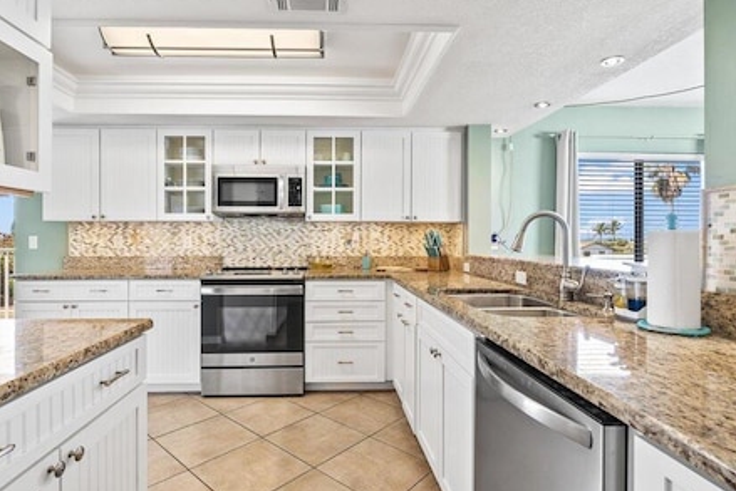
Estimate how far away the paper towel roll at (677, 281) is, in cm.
126.2
